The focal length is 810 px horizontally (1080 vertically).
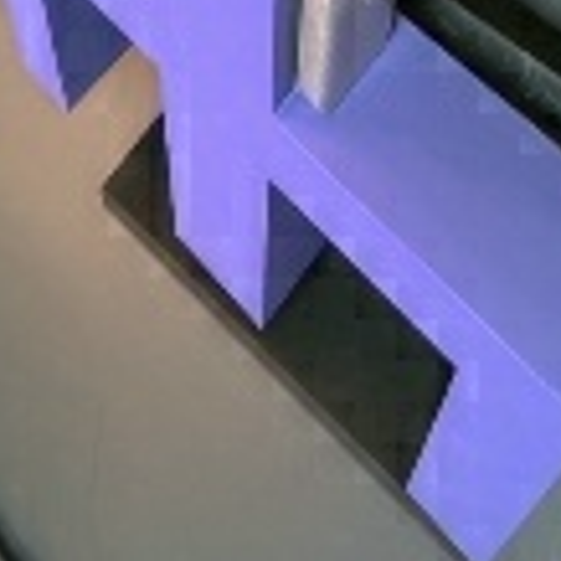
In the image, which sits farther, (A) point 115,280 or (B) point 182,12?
(A) point 115,280

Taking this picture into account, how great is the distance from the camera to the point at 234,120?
0.153 m

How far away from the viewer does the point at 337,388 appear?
0.207 metres

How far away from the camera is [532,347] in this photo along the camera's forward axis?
129 mm

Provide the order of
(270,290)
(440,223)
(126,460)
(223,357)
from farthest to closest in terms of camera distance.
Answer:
1. (126,460)
2. (223,357)
3. (270,290)
4. (440,223)

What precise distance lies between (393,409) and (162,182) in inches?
3.08

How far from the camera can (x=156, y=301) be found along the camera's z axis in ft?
0.894

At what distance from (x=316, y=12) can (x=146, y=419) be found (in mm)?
180

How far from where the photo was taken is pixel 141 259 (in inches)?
10.74

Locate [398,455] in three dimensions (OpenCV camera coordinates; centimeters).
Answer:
(2.8, 3.1, 20.1)

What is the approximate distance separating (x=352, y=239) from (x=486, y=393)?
0.030 meters

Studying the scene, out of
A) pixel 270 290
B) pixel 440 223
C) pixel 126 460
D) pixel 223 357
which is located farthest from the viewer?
pixel 126 460

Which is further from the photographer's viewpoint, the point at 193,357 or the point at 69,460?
the point at 69,460

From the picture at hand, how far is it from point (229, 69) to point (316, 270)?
0.263 feet

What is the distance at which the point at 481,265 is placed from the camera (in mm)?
134

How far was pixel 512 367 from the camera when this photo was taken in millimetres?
131

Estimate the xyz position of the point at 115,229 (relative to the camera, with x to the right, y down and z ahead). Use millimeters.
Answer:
(-57, -14, 275)

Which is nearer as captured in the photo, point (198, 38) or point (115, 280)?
point (198, 38)

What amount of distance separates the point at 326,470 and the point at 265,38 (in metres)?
0.143

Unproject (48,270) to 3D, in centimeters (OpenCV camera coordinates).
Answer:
(-8.6, -0.3, 29.5)

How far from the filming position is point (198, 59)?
5.88 inches

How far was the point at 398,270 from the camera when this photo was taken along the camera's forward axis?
140 millimetres

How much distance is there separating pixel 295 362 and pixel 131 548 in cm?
12.2
